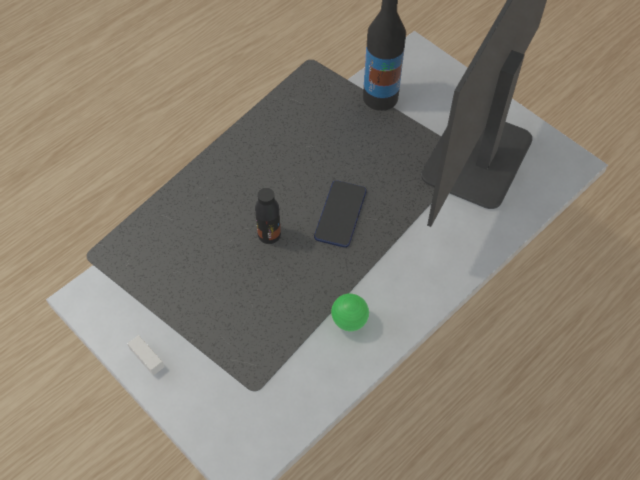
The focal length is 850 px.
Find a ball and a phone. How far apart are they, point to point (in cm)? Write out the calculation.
Ball: pixel (350, 312), depth ≈ 145.8 cm
Phone: pixel (340, 214), depth ≈ 163.0 cm
Offset across the image ≈ 17.5 cm
Depth offset = 163.0 − 145.8 = 17.2 cm
Total distance = √(offset across the image² + depth offset²) = √(17.5² + 17.2²) = 24.5 cm
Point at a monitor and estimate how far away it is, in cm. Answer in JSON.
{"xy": [489, 109], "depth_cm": 155.6}
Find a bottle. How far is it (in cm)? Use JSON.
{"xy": [267, 217], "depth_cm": 152.7}
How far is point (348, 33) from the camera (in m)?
2.871
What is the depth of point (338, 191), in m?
1.660
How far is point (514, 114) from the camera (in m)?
1.783
